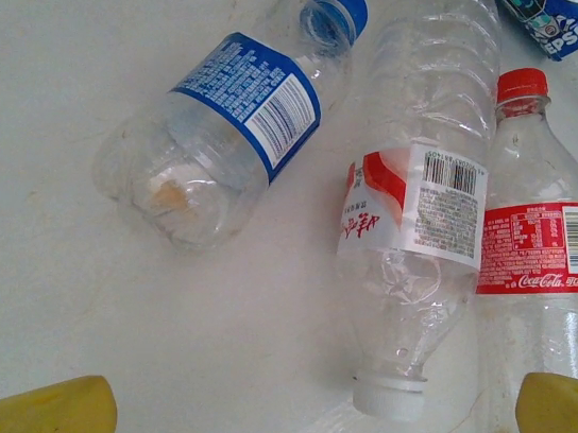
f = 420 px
With the least rotation, the arm should get the red-capped Coca-Cola bottle located at (x=539, y=299) off the edge of the image. Should the camera yaw right or left?
left
Suppose the red-capped Coca-Cola bottle located at (x=539, y=299) was the goal and the gripper had been traveling to the right as the camera sees it. Has it stopped short or overshot?
stopped short
Swiping the blue-capped Pepsi bottle located at (x=194, y=159) away from the gripper: right or left, from the camera's view?
left
